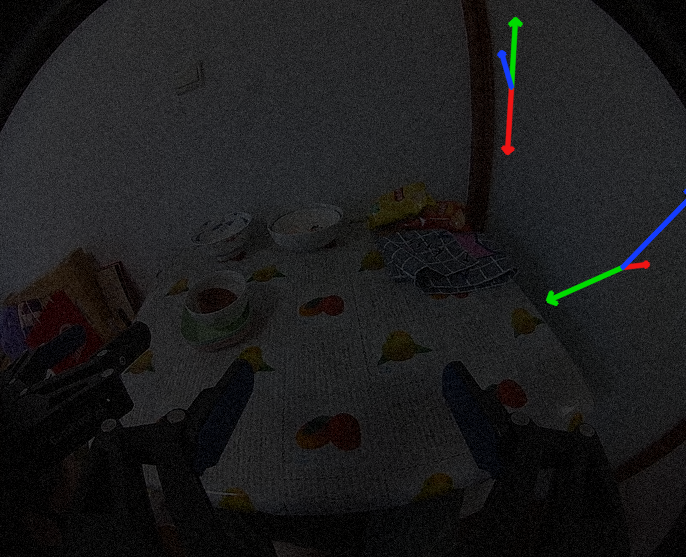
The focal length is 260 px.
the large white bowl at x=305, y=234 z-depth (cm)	57
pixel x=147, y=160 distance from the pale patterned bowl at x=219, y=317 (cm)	61
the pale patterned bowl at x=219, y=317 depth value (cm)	40
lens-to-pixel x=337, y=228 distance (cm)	61
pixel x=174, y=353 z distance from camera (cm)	41
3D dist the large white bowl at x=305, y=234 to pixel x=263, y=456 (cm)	45
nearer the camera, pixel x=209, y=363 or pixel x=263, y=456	pixel x=263, y=456
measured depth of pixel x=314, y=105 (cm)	56
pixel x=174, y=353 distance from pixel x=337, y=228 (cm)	45
